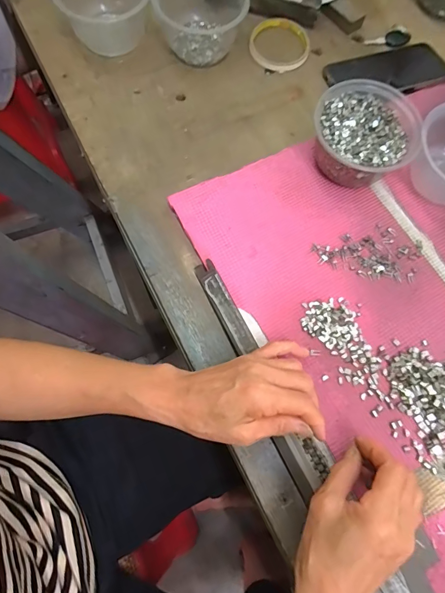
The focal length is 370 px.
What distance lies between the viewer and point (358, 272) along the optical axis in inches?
15.69

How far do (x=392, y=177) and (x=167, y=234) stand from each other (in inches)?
10.82

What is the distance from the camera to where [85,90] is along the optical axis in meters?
0.473

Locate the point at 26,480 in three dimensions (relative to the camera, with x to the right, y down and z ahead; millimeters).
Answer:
(-207, 195, 389)

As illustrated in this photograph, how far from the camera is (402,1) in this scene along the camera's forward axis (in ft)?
1.823

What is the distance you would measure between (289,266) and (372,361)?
0.419ft

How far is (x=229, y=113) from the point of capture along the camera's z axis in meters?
0.472

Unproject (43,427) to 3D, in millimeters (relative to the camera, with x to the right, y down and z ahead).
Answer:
(-222, 162, 456)

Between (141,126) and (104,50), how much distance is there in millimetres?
126

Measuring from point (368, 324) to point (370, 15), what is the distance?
1.566 ft

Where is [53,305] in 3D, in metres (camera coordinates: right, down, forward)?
(-0.313, 0.017, 0.683)

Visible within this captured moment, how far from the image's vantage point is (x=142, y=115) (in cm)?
45.9

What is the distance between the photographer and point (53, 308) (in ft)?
2.273

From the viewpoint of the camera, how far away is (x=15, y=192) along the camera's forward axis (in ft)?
2.656

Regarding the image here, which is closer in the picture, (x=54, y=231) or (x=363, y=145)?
(x=363, y=145)

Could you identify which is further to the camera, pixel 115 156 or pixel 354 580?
pixel 115 156

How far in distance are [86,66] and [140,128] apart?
0.406 ft

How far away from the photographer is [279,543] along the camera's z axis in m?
0.327

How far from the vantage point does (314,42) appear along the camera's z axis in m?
0.514

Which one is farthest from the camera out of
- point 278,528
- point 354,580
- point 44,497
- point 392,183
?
point 392,183

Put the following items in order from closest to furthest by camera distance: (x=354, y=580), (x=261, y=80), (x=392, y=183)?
1. (x=354, y=580)
2. (x=392, y=183)
3. (x=261, y=80)

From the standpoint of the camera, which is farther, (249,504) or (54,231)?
(54,231)

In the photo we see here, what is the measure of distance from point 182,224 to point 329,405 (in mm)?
242
